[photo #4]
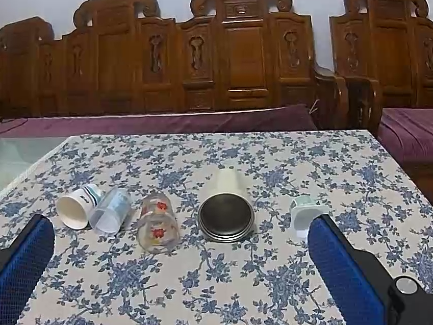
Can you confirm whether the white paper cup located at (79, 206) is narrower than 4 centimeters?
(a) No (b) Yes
(a) No
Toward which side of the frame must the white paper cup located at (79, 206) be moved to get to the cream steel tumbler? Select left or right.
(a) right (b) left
(a) right
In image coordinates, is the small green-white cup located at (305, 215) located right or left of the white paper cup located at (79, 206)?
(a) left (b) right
(b) right
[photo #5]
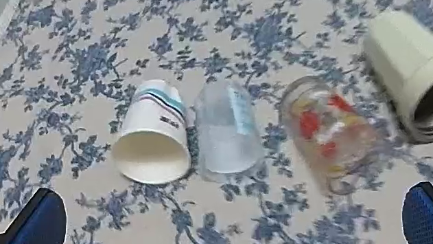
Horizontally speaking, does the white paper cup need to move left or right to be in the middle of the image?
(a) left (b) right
(b) right
